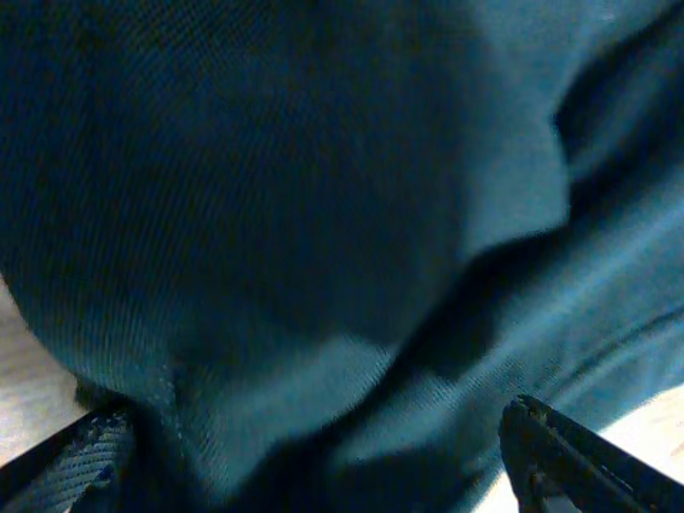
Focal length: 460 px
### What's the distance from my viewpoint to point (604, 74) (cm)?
12.9 cm

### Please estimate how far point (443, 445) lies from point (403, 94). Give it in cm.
12.0 cm

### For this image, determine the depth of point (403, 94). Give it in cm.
10.2 cm

